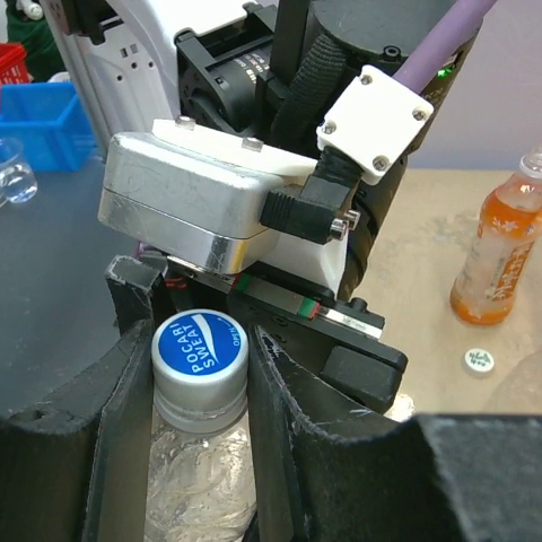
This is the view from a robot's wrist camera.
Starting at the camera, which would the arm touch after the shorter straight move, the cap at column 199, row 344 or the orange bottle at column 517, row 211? the cap
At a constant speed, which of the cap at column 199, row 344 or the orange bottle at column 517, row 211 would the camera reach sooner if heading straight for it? the cap
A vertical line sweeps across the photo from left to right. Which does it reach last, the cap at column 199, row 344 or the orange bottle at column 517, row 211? the orange bottle
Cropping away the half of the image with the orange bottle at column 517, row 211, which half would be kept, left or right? left
